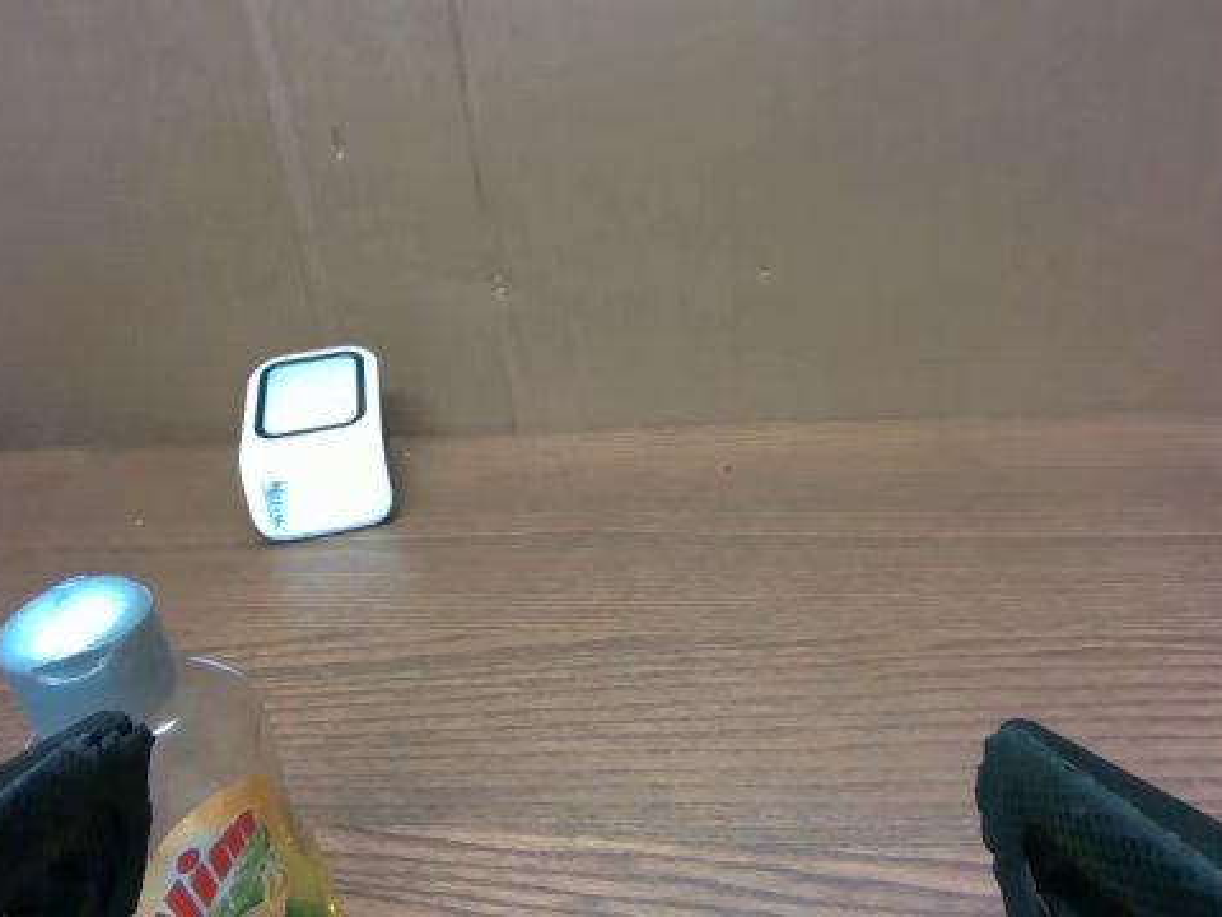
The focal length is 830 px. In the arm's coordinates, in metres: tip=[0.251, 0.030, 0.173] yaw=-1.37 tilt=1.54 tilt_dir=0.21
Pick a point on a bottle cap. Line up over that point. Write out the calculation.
Bottle cap: at (80, 648)
Spot straight below the gripper: below the image
Error right in the image ≈ -0.116 m
Error up in the image ≈ 0.073 m
Image right, in the arm's axes = (cos(yaw), sin(yaw)) = (cos(-1.37), sin(-1.37)) = (0.199, -0.980)
Image up, in the arm's axes = (-sin(yaw), cos(yaw)) = (0.980, 0.199)
Move = error right × image right + error up × image up = -0.116 × (0.199, -0.980) + 0.073 × (0.980, 0.199) = (0.048, 0.128) m
Target = tip + move = (0.251, 0.030) + (0.048, 0.128) = (0.299, 0.158) m
Distance to move = √(0.048² + 0.128²) = 0.137 m
Lined up before moving (within 0.02 m)? 0.137 ≥ 0.02, so no
